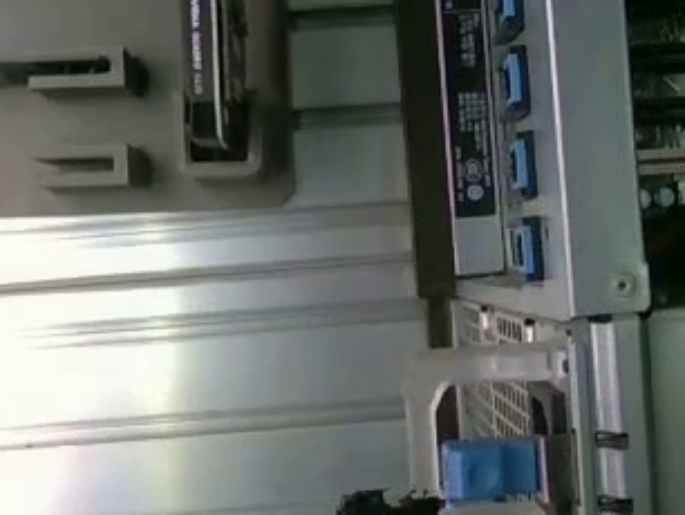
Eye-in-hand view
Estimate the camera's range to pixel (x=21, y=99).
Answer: 34.6 centimeters
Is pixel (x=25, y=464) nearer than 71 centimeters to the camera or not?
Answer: yes
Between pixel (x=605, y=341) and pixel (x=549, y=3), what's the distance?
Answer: 7.3 centimeters
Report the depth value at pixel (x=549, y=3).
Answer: 18.8 centimeters
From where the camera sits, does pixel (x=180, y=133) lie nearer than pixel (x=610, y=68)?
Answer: no
